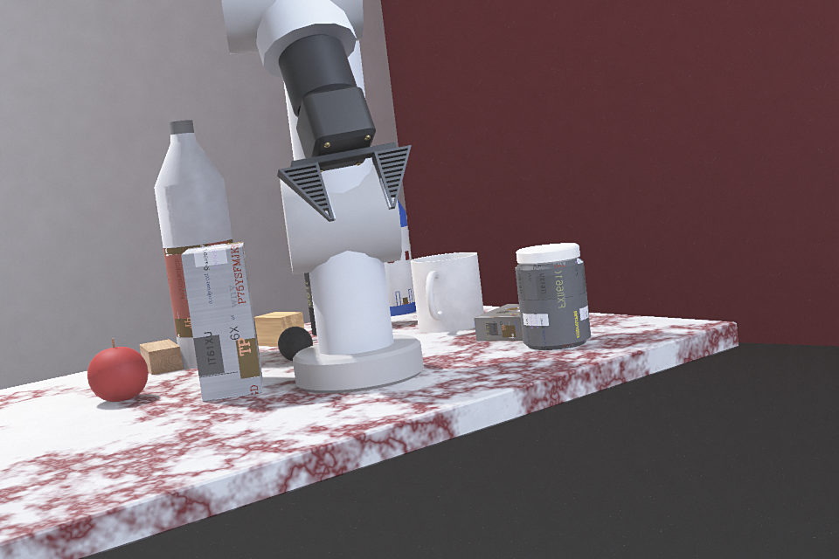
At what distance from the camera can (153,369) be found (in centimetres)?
130.6

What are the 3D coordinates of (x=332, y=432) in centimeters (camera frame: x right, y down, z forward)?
(-7.6, 13.4, 91.1)

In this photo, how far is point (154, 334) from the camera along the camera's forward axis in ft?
15.50

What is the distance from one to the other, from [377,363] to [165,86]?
4000 mm

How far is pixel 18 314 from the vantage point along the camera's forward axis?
4268mm

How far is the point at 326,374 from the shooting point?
1068 mm

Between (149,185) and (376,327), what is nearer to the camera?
(376,327)

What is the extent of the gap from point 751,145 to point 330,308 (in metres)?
3.73

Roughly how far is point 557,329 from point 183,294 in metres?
0.48

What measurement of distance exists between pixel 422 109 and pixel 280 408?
15.706 feet

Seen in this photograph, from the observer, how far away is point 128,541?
772 mm

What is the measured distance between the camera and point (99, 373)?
113.4 cm

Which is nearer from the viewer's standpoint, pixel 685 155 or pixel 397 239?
pixel 397 239

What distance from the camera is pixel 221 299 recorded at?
1.10 metres

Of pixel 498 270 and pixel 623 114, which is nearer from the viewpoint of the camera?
pixel 623 114

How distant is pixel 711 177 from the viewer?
180.79 inches

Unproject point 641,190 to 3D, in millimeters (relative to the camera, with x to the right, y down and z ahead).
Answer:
(1036, -413, 4844)
